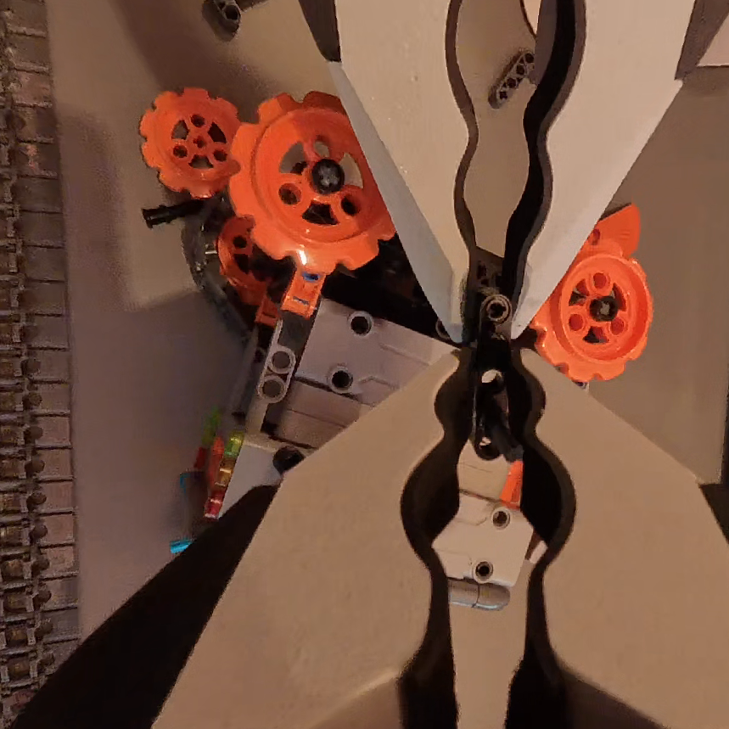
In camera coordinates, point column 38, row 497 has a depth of 27 centimeters.
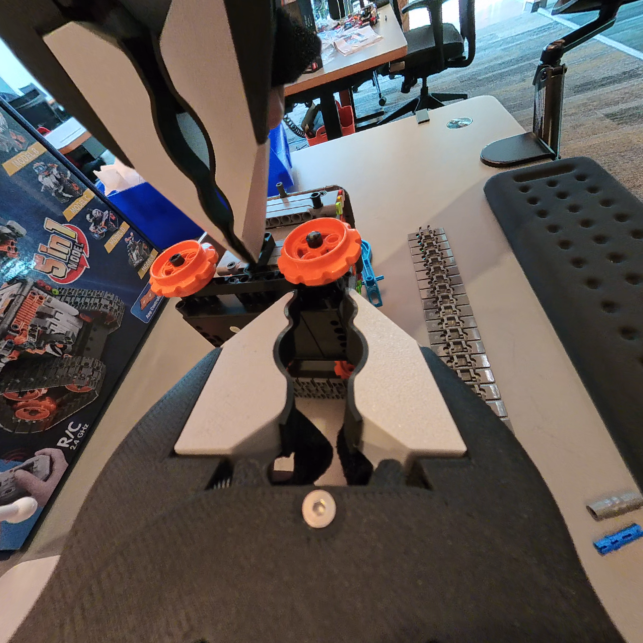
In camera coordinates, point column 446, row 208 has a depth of 32 centimeters.
